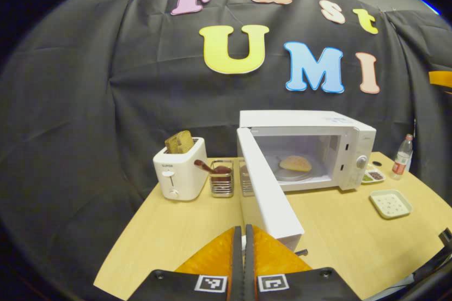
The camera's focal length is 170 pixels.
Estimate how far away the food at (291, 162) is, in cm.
66.3
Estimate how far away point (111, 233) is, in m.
0.621
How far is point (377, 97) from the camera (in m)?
0.831
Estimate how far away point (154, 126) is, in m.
0.797
